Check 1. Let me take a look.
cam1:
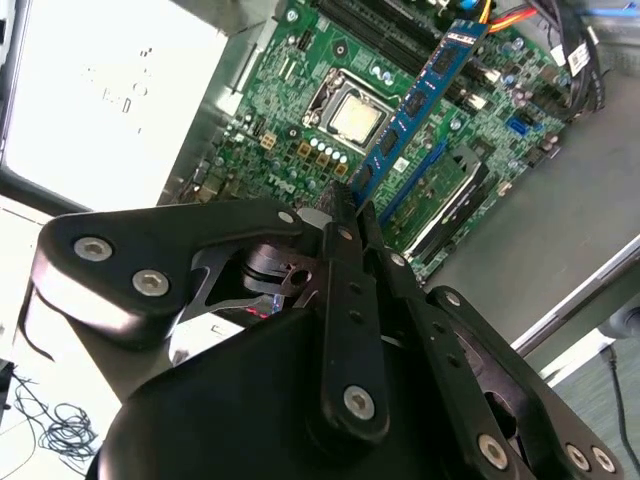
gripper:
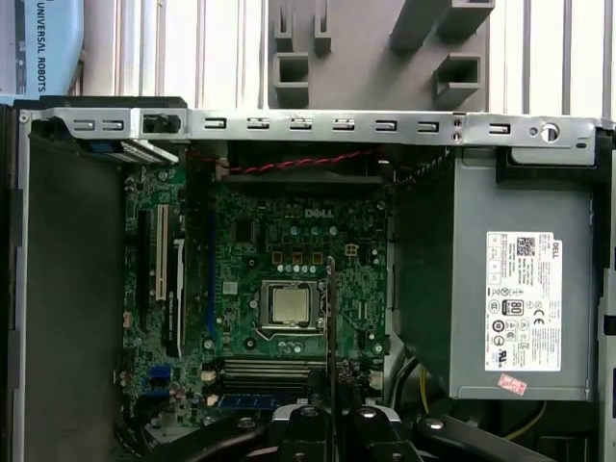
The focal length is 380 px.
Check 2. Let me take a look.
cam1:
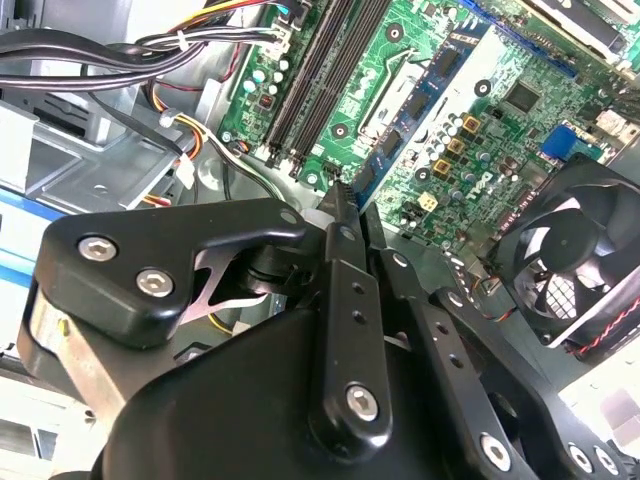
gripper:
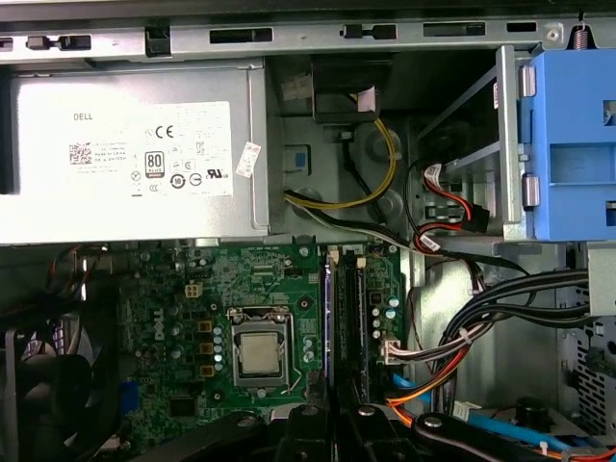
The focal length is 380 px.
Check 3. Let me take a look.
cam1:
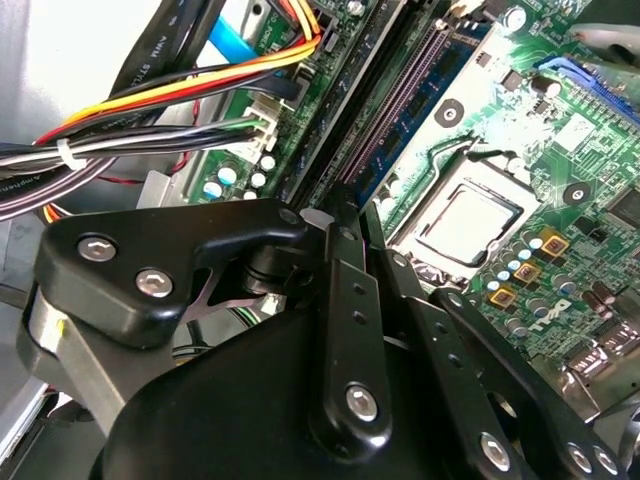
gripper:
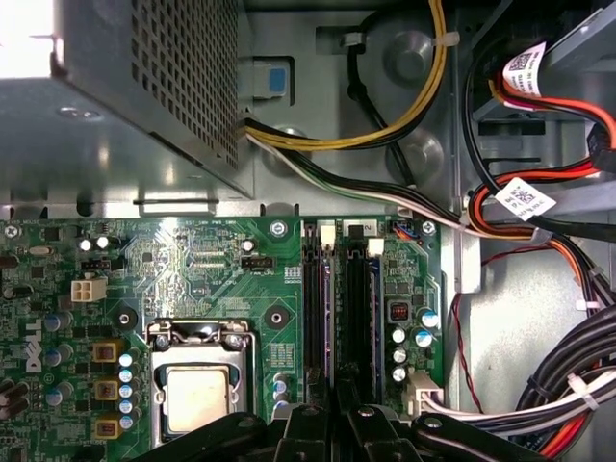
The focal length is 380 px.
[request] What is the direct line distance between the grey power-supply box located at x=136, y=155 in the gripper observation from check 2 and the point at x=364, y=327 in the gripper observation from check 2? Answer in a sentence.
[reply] Between the grey power-supply box located at x=136, y=155 in the gripper observation from check 2 and the point at x=364, y=327 in the gripper observation from check 2, the distance is 209 mm.
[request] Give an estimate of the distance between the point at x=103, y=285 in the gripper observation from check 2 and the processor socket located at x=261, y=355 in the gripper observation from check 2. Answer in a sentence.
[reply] The actual distance between the point at x=103, y=285 in the gripper observation from check 2 and the processor socket located at x=261, y=355 in the gripper observation from check 2 is close to 131 mm.
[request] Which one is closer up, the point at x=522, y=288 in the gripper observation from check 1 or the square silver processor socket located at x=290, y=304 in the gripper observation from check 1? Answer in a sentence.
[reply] From the camera's viewpoint, the closer of the point at x=522, y=288 in the gripper observation from check 1 and the square silver processor socket located at x=290, y=304 in the gripper observation from check 1 is the point at x=522, y=288 in the gripper observation from check 1.
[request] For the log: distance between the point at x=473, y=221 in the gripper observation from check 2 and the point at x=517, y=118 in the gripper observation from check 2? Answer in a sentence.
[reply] From the point at x=473, y=221 in the gripper observation from check 2 to the point at x=517, y=118 in the gripper observation from check 2 it is 81 mm.
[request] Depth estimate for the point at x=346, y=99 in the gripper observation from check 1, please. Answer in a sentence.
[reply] The point at x=346, y=99 in the gripper observation from check 1 is at a depth of 361 mm.
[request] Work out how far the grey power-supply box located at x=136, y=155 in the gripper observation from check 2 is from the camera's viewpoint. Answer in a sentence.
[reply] The distance from the camera to the grey power-supply box located at x=136, y=155 in the gripper observation from check 2 is 172 mm.
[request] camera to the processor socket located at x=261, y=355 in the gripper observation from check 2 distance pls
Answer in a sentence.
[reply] Measured from the camera, the processor socket located at x=261, y=355 in the gripper observation from check 2 is 309 mm away.
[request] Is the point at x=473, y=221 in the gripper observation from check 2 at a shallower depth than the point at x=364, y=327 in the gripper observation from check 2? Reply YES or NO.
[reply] YES
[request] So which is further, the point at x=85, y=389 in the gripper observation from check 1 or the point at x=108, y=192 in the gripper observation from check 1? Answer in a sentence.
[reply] Checking the point at x=85, y=389 in the gripper observation from check 1 against the point at x=108, y=192 in the gripper observation from check 1, the farther from the camera turns out to be the point at x=108, y=192 in the gripper observation from check 1.
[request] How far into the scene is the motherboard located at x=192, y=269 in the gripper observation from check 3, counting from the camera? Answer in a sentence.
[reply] The camera depth at the motherboard located at x=192, y=269 in the gripper observation from check 3 is 187 mm.
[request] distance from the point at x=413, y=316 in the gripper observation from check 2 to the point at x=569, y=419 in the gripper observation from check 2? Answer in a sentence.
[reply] Measured point to point, the point at x=413, y=316 in the gripper observation from check 2 and the point at x=569, y=419 in the gripper observation from check 2 are 172 mm apart.
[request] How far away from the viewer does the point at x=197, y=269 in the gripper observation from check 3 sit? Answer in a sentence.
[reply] The point at x=197, y=269 in the gripper observation from check 3 sits 186 mm from the camera.
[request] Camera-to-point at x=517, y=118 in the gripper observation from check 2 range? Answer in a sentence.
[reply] Measured from the camera, the point at x=517, y=118 in the gripper observation from check 2 is 169 mm away.
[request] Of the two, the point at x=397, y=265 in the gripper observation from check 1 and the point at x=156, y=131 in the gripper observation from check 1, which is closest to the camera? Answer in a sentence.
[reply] From the camera's viewpoint, the closer of the point at x=397, y=265 in the gripper observation from check 1 and the point at x=156, y=131 in the gripper observation from check 1 is the point at x=156, y=131 in the gripper observation from check 1.
